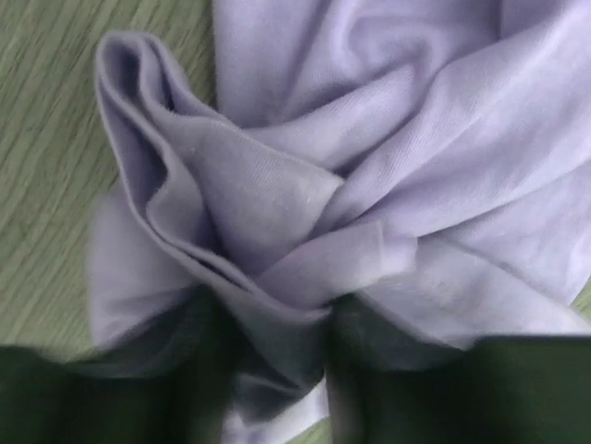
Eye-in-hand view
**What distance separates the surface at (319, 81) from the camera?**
about 12.4 centimetres

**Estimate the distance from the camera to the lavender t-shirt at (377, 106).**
about 12.4 centimetres

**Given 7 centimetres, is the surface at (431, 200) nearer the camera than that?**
no

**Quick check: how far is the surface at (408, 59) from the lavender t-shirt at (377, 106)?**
about 1.6 centimetres

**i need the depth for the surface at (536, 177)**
about 13.7 centimetres

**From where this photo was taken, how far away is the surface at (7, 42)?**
about 11.5 centimetres

